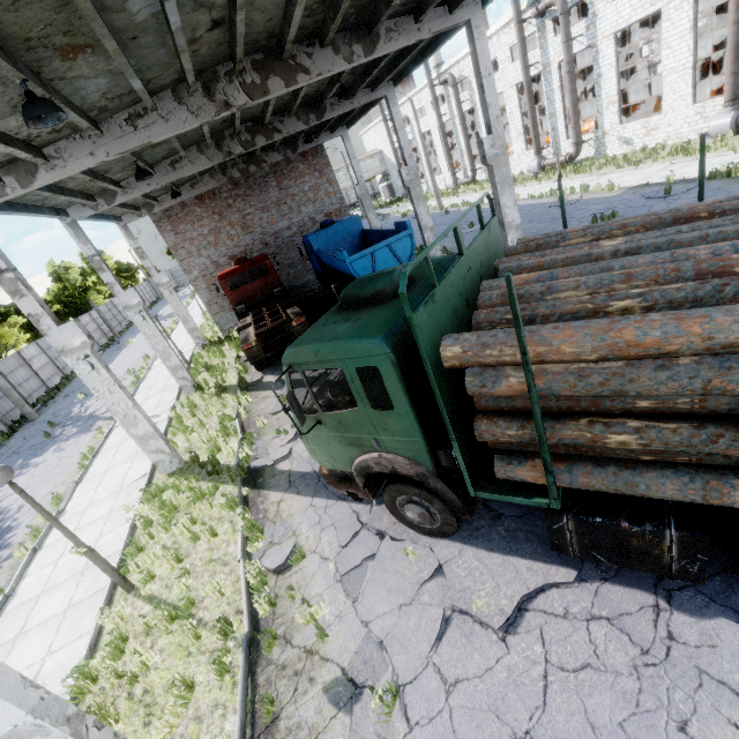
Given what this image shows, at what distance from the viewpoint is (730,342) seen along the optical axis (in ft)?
7.77

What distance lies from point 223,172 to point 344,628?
21.8 m

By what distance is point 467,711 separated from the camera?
13.2 ft

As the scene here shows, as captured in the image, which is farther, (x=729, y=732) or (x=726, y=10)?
(x=726, y=10)

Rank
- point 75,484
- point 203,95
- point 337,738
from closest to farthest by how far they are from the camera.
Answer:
point 337,738 < point 203,95 < point 75,484

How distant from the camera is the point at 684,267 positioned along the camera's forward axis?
119 inches

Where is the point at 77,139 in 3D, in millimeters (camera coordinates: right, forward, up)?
(-6269, 7945, 4953)

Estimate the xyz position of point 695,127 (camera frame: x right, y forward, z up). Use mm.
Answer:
(18898, 21406, 14014)

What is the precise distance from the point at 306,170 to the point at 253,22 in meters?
15.5

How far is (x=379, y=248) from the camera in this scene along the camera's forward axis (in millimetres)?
13664

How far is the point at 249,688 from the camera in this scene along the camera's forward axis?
5.06 m

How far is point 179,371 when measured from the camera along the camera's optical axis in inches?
626

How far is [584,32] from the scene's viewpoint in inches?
955

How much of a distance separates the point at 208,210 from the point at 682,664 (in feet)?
79.7

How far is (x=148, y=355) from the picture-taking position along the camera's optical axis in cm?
2614

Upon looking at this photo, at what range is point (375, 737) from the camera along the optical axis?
4.11m

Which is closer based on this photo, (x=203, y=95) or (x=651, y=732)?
(x=651, y=732)

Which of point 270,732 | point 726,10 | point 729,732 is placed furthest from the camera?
point 726,10

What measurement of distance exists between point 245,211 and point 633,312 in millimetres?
22524

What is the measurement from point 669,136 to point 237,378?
29090 mm

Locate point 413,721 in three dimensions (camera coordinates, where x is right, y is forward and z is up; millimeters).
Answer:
(498, 4137, -3936)

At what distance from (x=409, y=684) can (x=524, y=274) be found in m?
5.00

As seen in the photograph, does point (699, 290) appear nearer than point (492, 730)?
Yes
